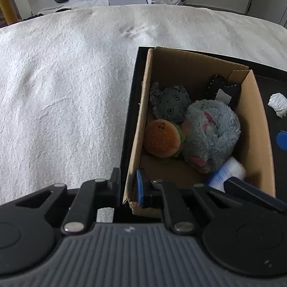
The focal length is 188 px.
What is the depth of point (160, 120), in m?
0.217
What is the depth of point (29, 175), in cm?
23.0
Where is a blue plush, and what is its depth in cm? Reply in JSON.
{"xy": [212, 136], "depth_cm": 18.7}
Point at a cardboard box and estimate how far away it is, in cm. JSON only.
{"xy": [259, 121], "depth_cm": 17.0}
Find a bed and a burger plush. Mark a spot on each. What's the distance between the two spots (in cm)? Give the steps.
Bed: at (31, 98), depth ≈ 30.2 cm
Burger plush: at (163, 139), depth ≈ 20.7 cm
Difference in the image plane ≈ 22.5 cm
Depth difference = 30.2 - 20.7 = 9.5 cm
Distance = sqrt(difference in the image plane^2 + depth difference^2) = sqrt(22.5^2 + 9.5^2) = 24.4 cm
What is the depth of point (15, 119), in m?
0.280
